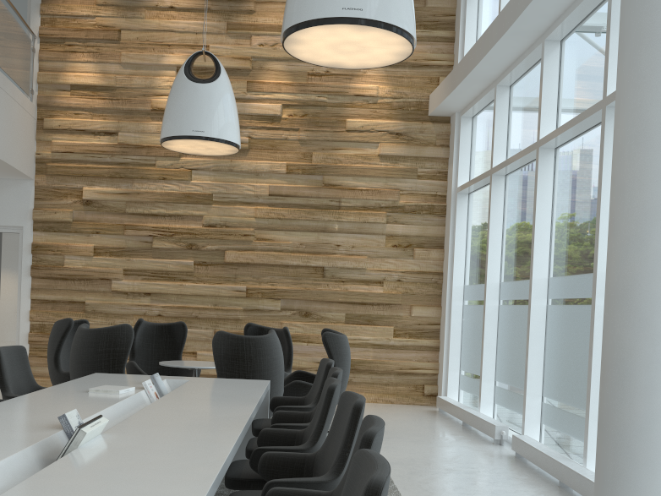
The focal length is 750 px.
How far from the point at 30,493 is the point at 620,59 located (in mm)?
3549

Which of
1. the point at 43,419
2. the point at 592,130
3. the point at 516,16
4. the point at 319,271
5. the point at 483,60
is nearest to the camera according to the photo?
the point at 43,419

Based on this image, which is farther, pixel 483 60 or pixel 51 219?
pixel 51 219

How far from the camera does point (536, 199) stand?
778cm

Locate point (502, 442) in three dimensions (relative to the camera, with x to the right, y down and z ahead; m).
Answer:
(1.84, 2.07, 7.86)

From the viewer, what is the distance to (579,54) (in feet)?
24.2

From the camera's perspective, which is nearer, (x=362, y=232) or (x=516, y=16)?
(x=516, y=16)

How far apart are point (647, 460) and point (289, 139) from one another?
8.41 metres

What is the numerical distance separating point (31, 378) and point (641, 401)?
4.63 m

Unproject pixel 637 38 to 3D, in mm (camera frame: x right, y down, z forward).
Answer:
(1570, -1063, 3973)

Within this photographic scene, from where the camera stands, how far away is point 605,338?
3994 mm

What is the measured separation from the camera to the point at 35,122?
37.4 feet

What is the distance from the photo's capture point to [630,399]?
3.76 meters

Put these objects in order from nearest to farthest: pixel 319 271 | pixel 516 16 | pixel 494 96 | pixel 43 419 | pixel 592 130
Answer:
pixel 43 419
pixel 592 130
pixel 516 16
pixel 494 96
pixel 319 271

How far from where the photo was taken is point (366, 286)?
11137 millimetres

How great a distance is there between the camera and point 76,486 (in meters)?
2.49

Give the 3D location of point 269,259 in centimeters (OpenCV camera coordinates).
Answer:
(-91, 18, 1115)

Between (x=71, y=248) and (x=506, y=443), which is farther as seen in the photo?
(x=71, y=248)

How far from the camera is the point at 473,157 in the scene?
10.8 meters

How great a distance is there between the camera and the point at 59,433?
11.5 feet

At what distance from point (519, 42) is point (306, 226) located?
423 cm

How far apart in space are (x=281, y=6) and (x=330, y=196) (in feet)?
9.51

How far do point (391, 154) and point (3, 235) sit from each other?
5963 mm
